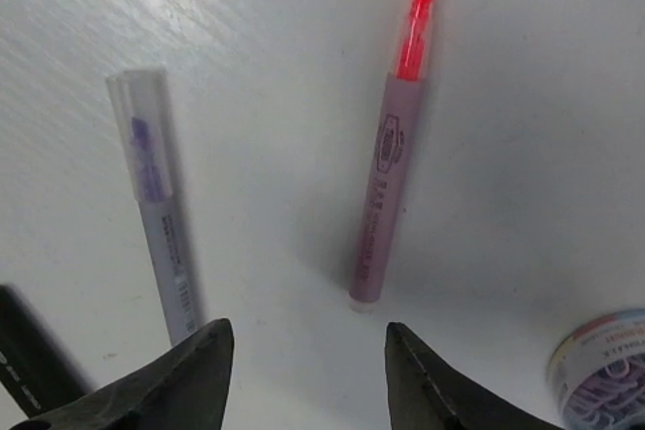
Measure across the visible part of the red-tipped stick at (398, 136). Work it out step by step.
Actual size ~ 1.1 cm
Edges: (377, 132), (414, 140)
Size in pixels = sqrt((414 - 377)**2 + (140 - 132)**2) = 38 px
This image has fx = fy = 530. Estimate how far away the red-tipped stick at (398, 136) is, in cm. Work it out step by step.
Depth = focal length * actual size / size in pixels = 530 * 1.1 / 38 = 15.3 cm
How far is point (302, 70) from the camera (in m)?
0.151
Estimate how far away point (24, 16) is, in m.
0.148
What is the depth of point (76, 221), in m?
0.183
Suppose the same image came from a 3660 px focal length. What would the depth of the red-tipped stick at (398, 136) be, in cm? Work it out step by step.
Depth = focal length * actual size / size in pixels = 3660 * 1.1 / 38 = 105.9 cm
